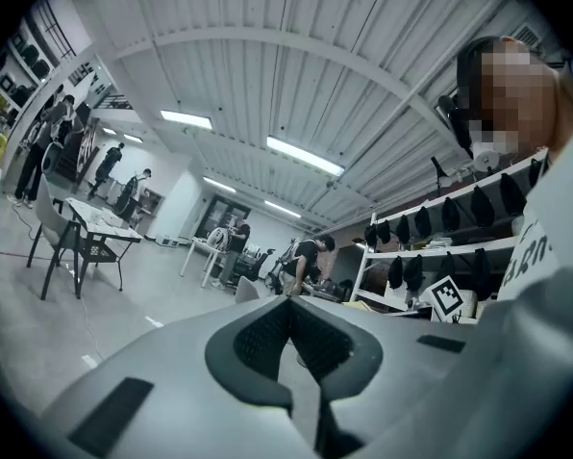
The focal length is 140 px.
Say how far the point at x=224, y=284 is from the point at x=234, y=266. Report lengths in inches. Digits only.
18.3
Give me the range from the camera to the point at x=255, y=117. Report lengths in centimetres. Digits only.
204.8
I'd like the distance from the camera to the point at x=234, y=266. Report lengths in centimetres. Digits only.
310.4
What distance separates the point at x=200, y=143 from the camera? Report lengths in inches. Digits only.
127.2
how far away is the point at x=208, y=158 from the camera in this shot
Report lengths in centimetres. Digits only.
388.6
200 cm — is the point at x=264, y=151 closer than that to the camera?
no
